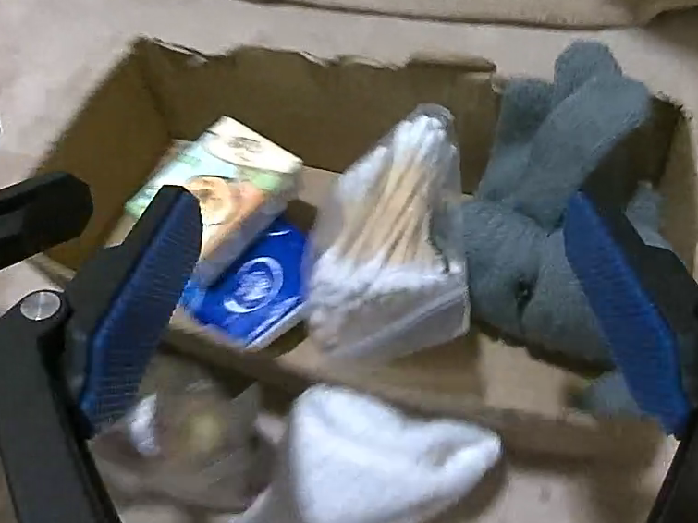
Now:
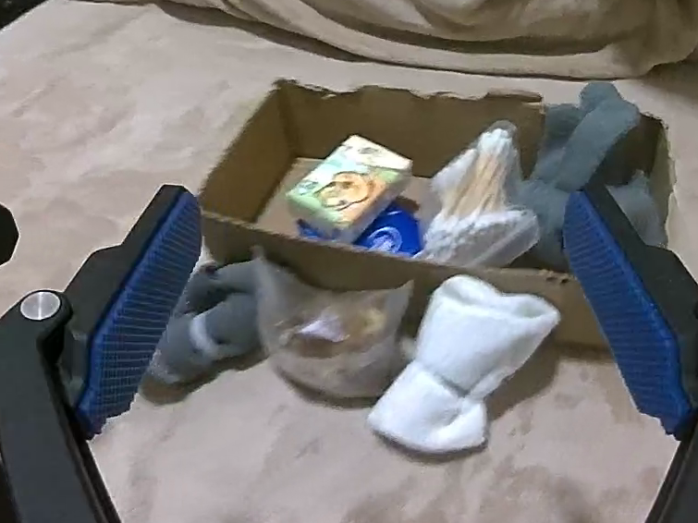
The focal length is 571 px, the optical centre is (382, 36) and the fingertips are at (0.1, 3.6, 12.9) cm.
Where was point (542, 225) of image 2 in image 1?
[477, 284]
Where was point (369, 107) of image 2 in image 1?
[251, 76]
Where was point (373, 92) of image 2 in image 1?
[255, 56]
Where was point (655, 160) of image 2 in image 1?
[667, 164]
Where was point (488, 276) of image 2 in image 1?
[376, 392]
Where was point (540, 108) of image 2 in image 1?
[492, 83]
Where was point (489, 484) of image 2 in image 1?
out of view
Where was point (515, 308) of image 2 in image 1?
[421, 449]
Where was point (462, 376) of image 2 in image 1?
out of view
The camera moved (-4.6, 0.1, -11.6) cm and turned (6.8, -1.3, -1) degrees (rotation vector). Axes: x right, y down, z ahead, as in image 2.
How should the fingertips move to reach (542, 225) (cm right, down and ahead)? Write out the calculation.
Same point in image 1: (477, 284)
Lens distortion: noticeable, but triangulation still works here
With the camera's turn undone = (477, 284) rotated by (-6.8, 1.3, 1) degrees = (491, 373)
Parallax in y = 373 - 225 = 148 px
Pixels from centre = 373 - 36 = 337 px
Depth = (focal length * move down - pixels from centre * move ahead) / parallax = (571 * 0.1 - 337 * (-11.6)) / 148 = (57.1 - (-3909.2)) / 148 = 3966.3 / 148 = 26.8 cm
Right of the camera: about 8.0 cm
Down from the camera: about 9.5 cm
Offset = (right, down, depth) - fingertips = (8.0, 9.5, 26.8) - (0.1, 3.6, 12.9) = (7.9, 5.9, 13.9) cm
Between the fingers? no
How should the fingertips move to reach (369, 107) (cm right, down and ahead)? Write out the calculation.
Same point in image 1: (251, 76)
Lens distortion: small
With the camera's turn undone = (251, 76) rotated by (-6.8, 1.3, 1) degrees = (261, 142)
Parallax in x = 261 - 369 = -108 px
Pixels from centre = 261 - 382 = -121 px
Depth = (focal length * move right - pixels from centre * move ahead) / parallax = (571 * (-4.6) - (-121) * (-11.6)) / (-108) = (-2626.6 - 1403.6) / (-108) = -4030.2 / (-108) = 37.3 cm
Right of the camera = (x - centre x) * depth / focal length = (369 - 382) * 37.3 / 571 = -0.8 cm
Down from the camera = (y - centre y) * depth / focal length = (107 - 36) * 37.3 / 571 = 4.6 cm
Offset = (right, down, depth) - fingertips = (-0.8, 4.6, 37.3) - (0.1, 3.6, 12.9) = (-0.9, 1.0, 24.4) cm
Between the fingers? no
